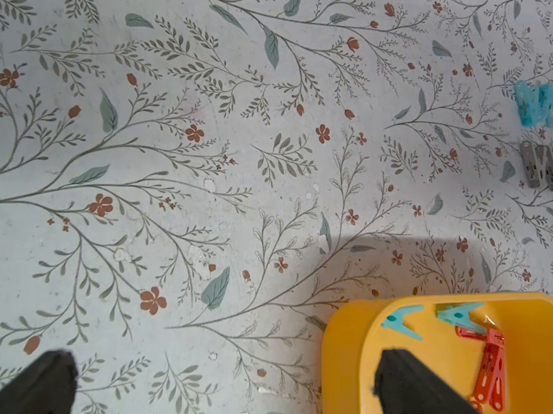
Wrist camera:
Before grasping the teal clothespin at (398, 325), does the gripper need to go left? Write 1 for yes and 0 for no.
0

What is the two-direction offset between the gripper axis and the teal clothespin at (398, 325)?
The gripper should go 15.2 centimetres right and 17.1 centimetres down.

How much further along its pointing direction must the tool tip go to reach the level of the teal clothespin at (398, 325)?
It's 16.1 centimetres.

